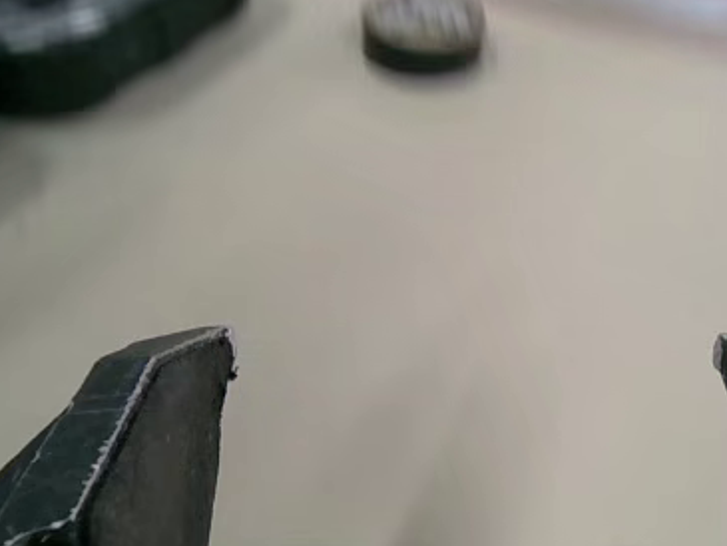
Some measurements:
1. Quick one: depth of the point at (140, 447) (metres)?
The camera is 0.069 m from the point at (140, 447).
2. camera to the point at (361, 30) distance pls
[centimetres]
Roughly 33.8 cm from the viewpoint.
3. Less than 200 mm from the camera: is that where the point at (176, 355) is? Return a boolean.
true
